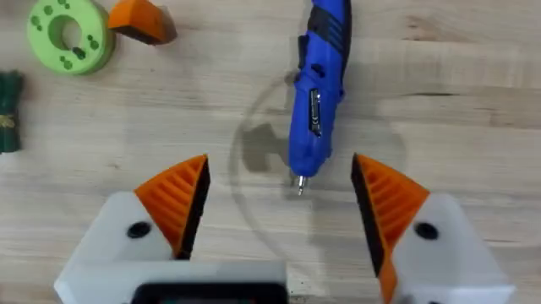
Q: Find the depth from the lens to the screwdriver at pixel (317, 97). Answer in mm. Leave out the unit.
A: 317
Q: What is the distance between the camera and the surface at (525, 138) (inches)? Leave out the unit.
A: 14.0
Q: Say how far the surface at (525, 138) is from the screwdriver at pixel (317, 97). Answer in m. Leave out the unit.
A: 0.252
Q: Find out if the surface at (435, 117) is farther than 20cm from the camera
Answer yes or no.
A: yes
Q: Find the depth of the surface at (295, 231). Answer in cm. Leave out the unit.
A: 38.4
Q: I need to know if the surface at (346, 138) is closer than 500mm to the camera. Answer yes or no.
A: yes
